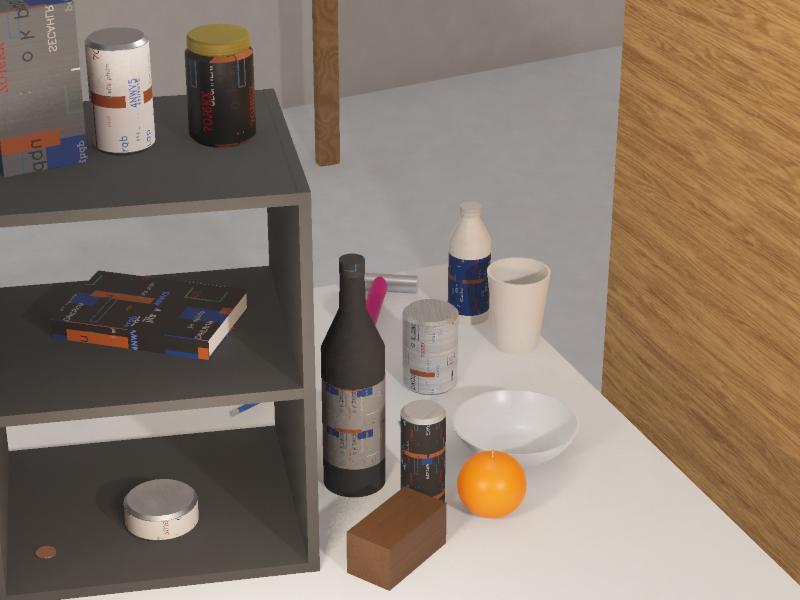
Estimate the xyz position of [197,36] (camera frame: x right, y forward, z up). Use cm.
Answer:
(-21.2, 184.9, 27.6)

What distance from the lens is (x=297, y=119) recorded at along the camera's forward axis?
16.103 feet

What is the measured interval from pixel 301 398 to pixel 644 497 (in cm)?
48.5

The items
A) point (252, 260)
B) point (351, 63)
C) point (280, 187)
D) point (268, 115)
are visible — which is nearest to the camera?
point (280, 187)

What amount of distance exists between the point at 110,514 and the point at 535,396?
1.847 ft

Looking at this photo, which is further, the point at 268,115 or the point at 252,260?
the point at 252,260

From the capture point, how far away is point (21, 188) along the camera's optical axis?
1.79 m

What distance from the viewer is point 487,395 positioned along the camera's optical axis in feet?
7.42

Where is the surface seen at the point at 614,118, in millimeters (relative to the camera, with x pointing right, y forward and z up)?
(598, 4918, 506)

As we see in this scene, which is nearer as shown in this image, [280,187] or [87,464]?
[280,187]

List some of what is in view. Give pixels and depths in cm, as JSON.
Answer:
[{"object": "bowl", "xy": [516, 424], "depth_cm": 225.9}]

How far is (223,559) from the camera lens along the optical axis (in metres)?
1.99

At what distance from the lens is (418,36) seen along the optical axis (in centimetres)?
509.9

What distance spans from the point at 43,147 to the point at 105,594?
0.50 metres

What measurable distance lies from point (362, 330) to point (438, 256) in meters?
2.10

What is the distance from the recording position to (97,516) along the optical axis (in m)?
2.07

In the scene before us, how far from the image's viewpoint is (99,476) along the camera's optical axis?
7.032 ft

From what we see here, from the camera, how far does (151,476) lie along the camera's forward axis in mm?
2144
